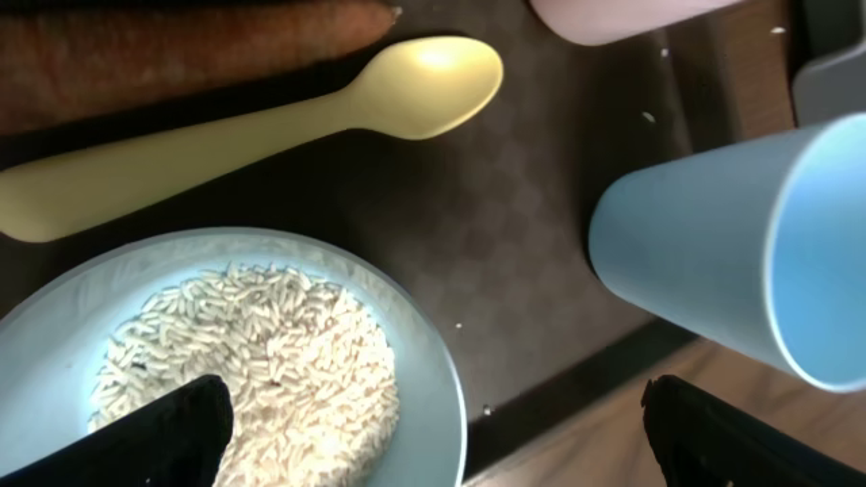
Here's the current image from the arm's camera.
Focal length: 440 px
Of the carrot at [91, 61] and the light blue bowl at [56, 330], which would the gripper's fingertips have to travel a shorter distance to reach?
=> The light blue bowl.
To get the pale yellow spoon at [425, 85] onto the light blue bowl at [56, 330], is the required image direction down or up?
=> Down.
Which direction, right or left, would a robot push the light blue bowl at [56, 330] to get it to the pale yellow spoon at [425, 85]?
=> Right.
